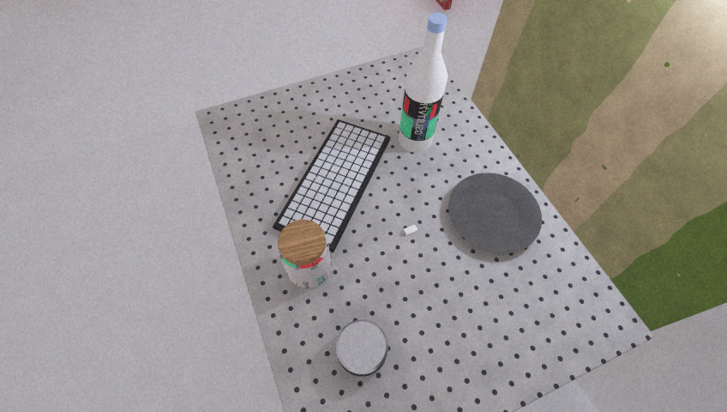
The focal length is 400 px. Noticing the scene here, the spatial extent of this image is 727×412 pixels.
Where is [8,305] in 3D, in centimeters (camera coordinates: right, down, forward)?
(-132.2, 37.1, 149.2)

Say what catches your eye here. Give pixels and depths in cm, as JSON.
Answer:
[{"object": "can", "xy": [362, 348], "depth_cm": 64.3}, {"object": "bottle", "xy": [424, 89], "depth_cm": 73.1}, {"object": "jar", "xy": [304, 253], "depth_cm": 63.5}, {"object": "keyboard", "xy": [335, 180], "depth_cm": 82.9}]

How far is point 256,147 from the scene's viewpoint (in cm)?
89.2

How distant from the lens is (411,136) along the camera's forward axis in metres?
0.85

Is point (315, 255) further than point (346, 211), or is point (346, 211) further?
point (346, 211)

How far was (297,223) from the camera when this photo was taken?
0.66 m

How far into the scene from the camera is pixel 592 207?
1025 millimetres

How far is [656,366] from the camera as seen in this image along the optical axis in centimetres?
140.9

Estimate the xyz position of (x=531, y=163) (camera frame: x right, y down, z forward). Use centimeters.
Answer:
(49.9, -12.6, 119.6)

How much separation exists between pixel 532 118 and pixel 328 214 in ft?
2.25

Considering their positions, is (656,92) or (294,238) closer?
(294,238)

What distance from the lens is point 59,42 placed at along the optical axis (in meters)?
2.24

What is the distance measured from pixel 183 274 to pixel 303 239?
3.663 ft

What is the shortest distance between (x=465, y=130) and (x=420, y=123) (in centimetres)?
16.7

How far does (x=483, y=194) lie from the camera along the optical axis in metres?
0.83

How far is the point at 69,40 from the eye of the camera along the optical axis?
2.25 m

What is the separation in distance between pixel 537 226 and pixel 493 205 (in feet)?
0.30

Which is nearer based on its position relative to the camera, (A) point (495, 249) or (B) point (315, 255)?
(B) point (315, 255)
